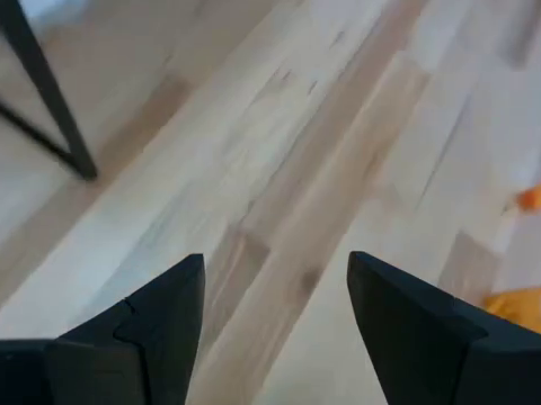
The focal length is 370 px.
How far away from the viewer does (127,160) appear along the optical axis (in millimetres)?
284

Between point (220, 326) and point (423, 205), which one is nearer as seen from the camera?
point (220, 326)

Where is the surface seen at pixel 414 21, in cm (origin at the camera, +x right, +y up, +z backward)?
(16.0, 20.3, -42.2)

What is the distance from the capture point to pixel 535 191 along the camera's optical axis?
0.355m

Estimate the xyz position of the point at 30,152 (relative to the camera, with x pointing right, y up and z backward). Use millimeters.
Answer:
(-184, 39, -266)

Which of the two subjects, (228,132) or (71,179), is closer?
(71,179)

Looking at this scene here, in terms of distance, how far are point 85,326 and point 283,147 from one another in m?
0.275

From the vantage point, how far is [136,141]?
291 mm

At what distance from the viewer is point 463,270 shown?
328mm

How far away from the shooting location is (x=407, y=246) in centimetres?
32.1

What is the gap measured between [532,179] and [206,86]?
0.334m

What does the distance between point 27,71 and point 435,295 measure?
17.7cm

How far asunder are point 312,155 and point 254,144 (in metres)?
0.053

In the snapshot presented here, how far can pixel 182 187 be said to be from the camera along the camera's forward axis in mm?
288

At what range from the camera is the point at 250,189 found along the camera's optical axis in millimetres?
302

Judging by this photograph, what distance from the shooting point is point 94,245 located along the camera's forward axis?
256 mm

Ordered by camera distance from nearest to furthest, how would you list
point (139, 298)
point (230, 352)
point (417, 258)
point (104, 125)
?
point (139, 298)
point (230, 352)
point (104, 125)
point (417, 258)
